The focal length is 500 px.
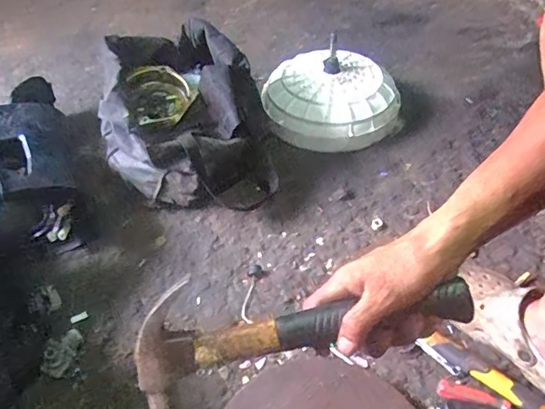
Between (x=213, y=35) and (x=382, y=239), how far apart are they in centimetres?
47.8

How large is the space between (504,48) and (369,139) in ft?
2.004

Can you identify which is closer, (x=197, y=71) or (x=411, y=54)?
(x=197, y=71)

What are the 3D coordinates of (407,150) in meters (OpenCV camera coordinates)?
(0.279, -0.111, 1.027)

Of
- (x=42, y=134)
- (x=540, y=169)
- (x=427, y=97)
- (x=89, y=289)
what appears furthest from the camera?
(x=427, y=97)

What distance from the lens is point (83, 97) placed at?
1.204 metres

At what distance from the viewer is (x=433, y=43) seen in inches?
55.26

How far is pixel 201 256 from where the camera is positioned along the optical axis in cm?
82.8

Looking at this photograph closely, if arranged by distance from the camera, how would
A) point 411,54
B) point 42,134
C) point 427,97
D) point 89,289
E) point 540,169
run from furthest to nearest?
point 411,54, point 427,97, point 42,134, point 89,289, point 540,169

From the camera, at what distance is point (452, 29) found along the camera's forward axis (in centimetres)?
146.5

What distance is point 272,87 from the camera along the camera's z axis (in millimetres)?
1067

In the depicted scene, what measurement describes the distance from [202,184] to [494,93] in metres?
0.733

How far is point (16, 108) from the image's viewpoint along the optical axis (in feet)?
2.970

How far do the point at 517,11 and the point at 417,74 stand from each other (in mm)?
486

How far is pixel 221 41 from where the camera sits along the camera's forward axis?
0.908m

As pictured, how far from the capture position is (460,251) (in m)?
0.405

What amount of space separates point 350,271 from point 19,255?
23.55 inches

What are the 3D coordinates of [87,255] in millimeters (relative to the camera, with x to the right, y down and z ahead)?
(-308, 85, 825)

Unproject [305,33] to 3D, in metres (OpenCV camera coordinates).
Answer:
(0.094, -0.488, 1.411)

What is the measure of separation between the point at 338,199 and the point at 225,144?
23.8cm

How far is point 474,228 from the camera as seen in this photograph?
405mm

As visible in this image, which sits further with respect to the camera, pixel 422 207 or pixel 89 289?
pixel 422 207

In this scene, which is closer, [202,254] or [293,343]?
[293,343]
